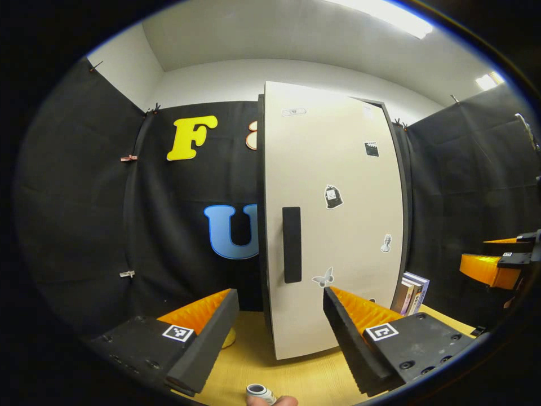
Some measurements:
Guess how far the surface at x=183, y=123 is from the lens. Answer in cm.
Roughly 91.5 centimetres from the viewpoint.

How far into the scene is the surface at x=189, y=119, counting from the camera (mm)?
About 922 millimetres.

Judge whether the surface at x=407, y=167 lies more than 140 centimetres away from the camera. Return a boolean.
False

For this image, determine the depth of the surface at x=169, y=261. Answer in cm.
82.5 centimetres.

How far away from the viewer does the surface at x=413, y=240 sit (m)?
Somewhere near 0.911 metres.

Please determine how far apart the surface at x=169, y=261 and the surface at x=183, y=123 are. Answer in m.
They're about 0.917 metres apart.

